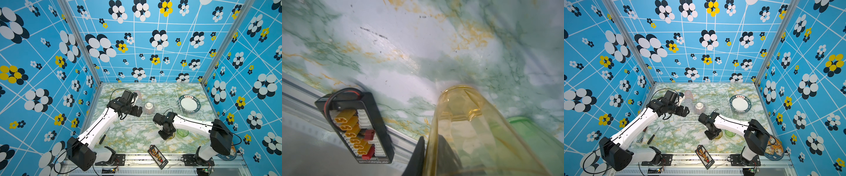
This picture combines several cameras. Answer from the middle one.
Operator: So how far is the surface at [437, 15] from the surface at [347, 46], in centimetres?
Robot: Just about 10.2 cm.
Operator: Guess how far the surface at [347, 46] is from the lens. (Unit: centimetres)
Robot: The camera is 10.9 cm from the surface at [347, 46].
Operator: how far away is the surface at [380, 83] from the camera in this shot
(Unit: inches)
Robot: I'd estimate 5.1 in.
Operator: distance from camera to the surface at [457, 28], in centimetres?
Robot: Maybe 9.4 cm.
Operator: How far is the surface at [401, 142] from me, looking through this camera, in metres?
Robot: 0.194 m from the camera.
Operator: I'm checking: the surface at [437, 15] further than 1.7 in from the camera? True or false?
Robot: true
